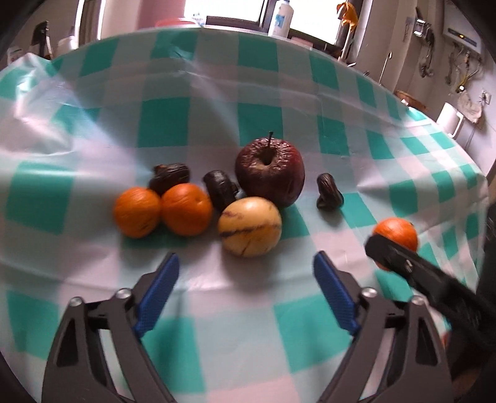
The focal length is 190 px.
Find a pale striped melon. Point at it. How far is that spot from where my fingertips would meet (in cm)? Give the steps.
Where the fingertips would meet: pixel (246, 254), depth ≈ 13.1 cm
Pale striped melon: pixel (250, 227), depth ≈ 12.7 cm
Ahead = object depth - fingertip depth = 12.7 - 13.1 = -0.4 cm
Right of the fingertips ≈ 0.2 cm
Down from the fingertips ≈ -1.9 cm
Straight-line distance = sqrt(ahead^2 + right^2 + down^2) = sqrt((-0.4)^2 + 0.2^2 + (-1.9)^2) = 2.0 cm
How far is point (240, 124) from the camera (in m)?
0.205
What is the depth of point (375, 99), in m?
0.277
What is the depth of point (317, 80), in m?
0.229
